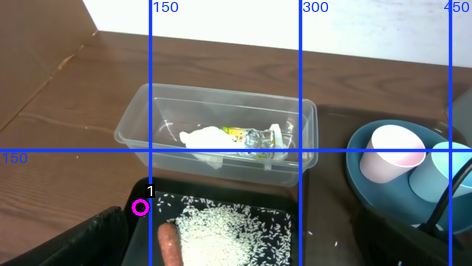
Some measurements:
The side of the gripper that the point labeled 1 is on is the left.
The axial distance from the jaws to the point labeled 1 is 23.2cm.
